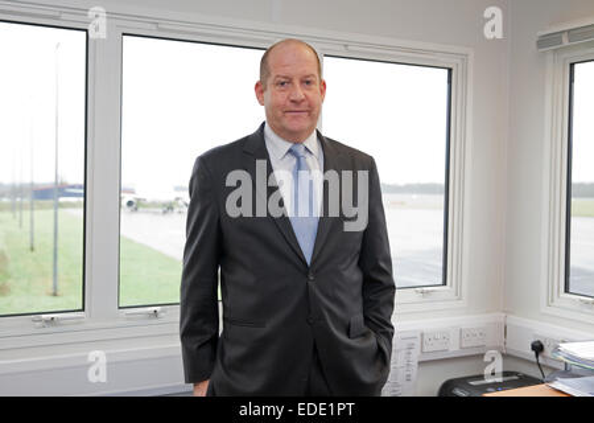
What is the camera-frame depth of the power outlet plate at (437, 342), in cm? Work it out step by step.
Edges: (421, 341), (450, 341)
Real span parallel to the image plane ~ 12.5 cm
Apparent span = 450 - 421 = 29 px
Focal length ~ 580 px
Depth = focal length * real span / apparent span = 580 * 12.5 / 29 = 250.0 cm
